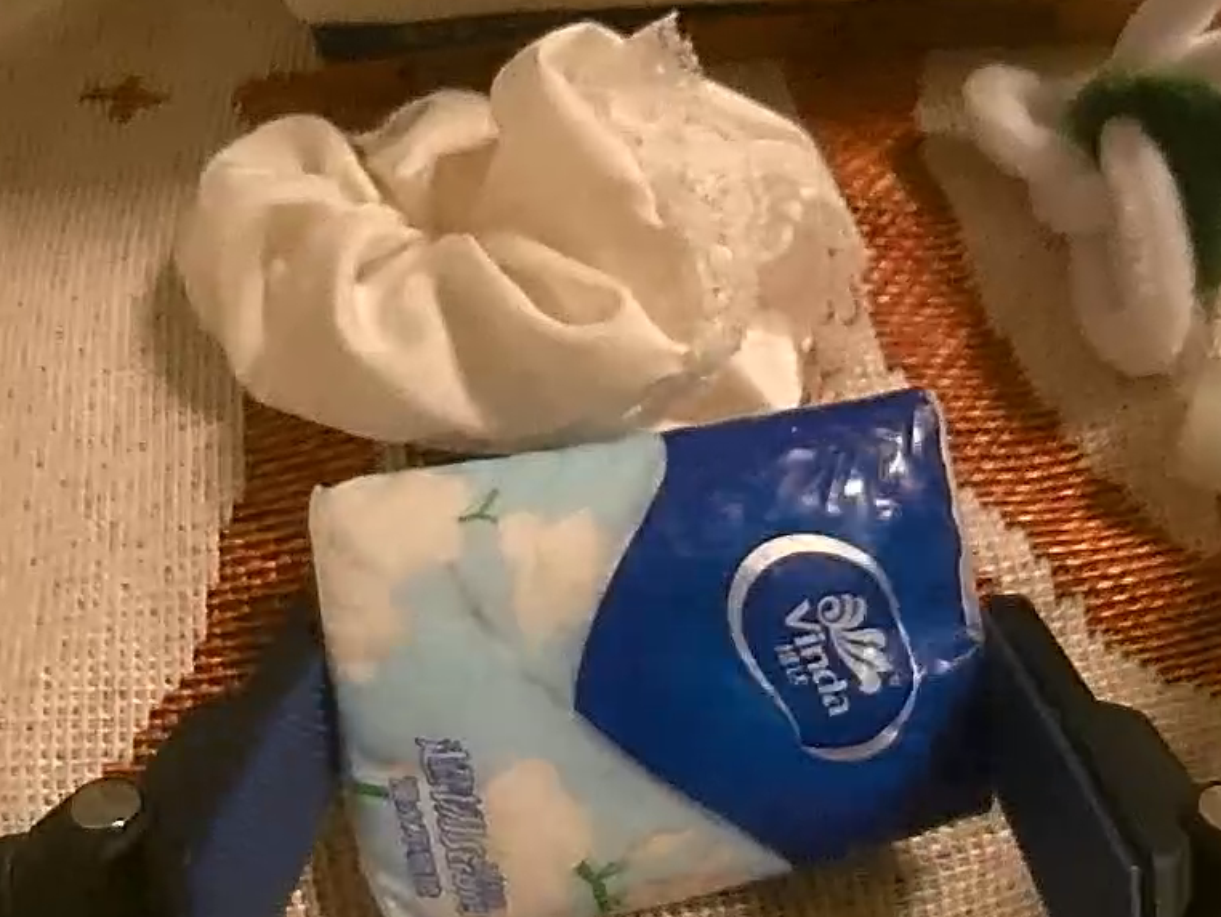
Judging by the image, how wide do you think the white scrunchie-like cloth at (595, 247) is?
roughly 42 mm
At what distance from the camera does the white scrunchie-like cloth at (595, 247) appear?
About 104 mm from the camera.
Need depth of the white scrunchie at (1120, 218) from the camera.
The camera is 130 mm from the white scrunchie at (1120, 218).
